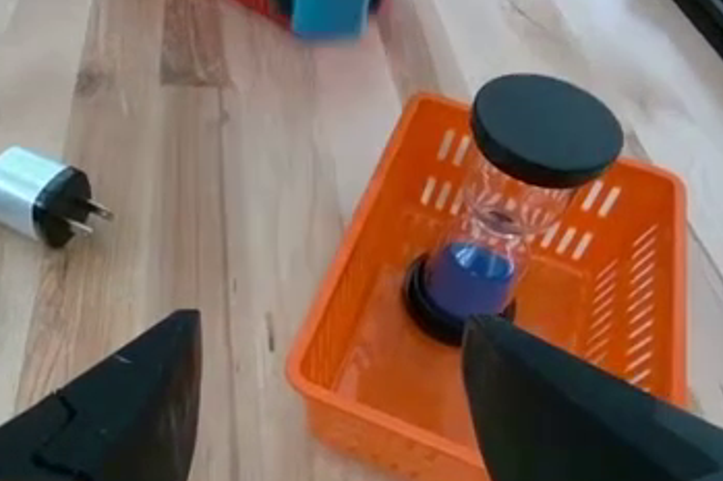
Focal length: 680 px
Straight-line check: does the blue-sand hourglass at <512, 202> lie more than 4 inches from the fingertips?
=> Yes.
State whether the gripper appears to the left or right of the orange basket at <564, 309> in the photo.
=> left
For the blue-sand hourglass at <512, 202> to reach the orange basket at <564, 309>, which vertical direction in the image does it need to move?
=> down
